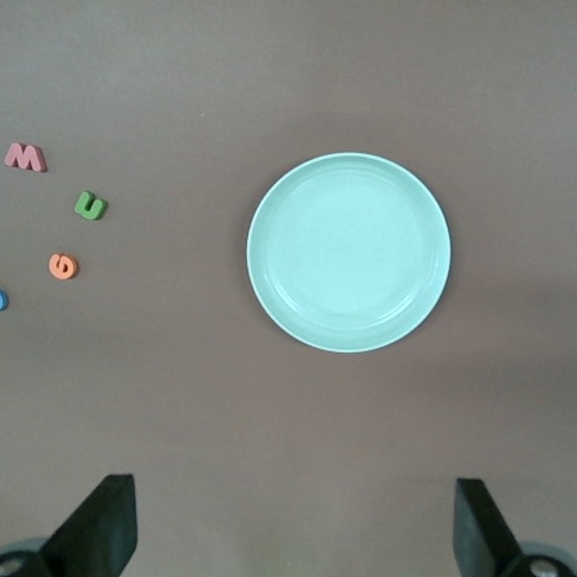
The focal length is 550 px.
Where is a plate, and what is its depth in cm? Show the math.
Pixel: (350, 244)
Opposite edges: (247, 252), (449, 252)
Span in pixels = 449 - 247 = 202 px
Physical span ≈ 19.8 cm
Distance = focal length * physical span / span in pixels = 550 * 19.8 / 202 = 53.9 cm
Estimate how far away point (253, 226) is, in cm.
52.3
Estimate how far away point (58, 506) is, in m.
0.64
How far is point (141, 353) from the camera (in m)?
0.59
